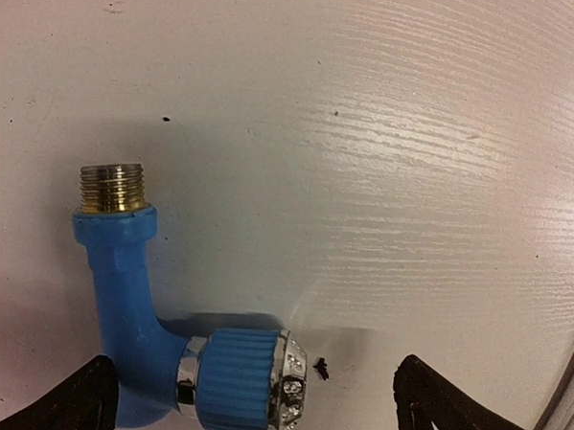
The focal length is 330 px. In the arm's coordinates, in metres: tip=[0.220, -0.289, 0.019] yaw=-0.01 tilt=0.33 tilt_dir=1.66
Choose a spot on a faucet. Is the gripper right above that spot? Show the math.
Faucet: pixel (236, 379)
Where the gripper would land: (260, 375)
Error right in the picture ≈ -0.007 m
Error up in the picture ≈ 0.005 m
Picture right, in the arm's axes = (cos(yaw), sin(yaw)) = (cos(-0.01), sin(-0.01)) = (1.000, -0.010)
Picture up, in the arm's axes = (-sin(yaw), cos(yaw)) = (0.010, 1.000)
Move = error right × picture right + error up × picture up = -0.007 × (1.000, -0.010) + 0.005 × (0.010, 1.000) = (-0.007, 0.005) m
New position = tip + move = (0.220, -0.289) + (-0.007, 0.005) = (0.213, -0.284) m
Distance to move = √((-0.007)² + 0.005²) = 0.009 m
Lined up (within 0.02 m)? 0.009 < 0.02, so yes
